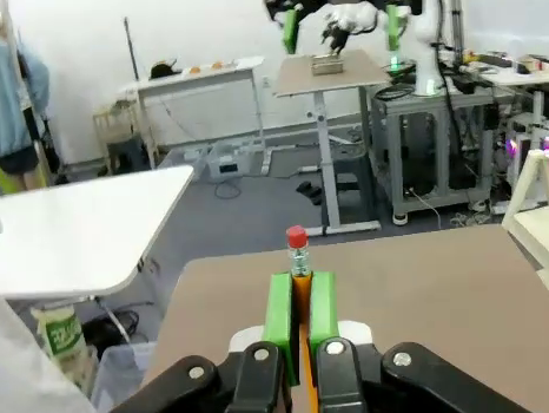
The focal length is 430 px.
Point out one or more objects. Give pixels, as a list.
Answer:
- red eraser (298, 238)

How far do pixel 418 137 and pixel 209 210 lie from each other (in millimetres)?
1580

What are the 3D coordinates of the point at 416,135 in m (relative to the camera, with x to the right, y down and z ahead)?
(0.933, -0.466, 2.683)

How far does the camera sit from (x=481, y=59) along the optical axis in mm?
2558

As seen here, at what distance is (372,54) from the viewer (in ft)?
12.111

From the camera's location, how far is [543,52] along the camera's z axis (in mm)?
2045

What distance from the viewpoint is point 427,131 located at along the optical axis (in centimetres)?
262.7

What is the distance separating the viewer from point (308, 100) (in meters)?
4.226

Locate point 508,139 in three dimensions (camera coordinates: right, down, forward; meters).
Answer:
(1.462, -0.407, 2.380)

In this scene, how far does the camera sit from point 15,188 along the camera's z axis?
2329 mm

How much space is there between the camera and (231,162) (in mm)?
3641

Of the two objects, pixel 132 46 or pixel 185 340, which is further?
pixel 132 46

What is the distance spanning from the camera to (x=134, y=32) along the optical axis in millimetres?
3893

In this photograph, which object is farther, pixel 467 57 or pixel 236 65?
pixel 236 65

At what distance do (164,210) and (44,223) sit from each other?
1.277 ft

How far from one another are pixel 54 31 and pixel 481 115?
4.137m

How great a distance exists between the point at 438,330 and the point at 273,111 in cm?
390.1

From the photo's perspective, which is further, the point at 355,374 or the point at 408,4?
the point at 408,4
